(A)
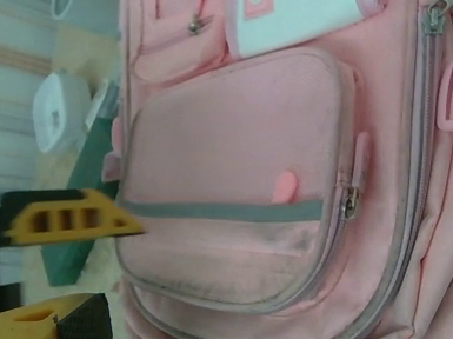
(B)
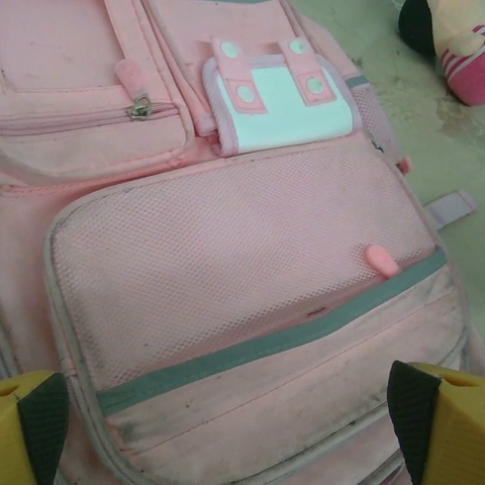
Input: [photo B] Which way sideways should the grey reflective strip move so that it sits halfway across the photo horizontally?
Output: Right.
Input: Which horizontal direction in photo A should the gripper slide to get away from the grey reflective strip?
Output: Left.
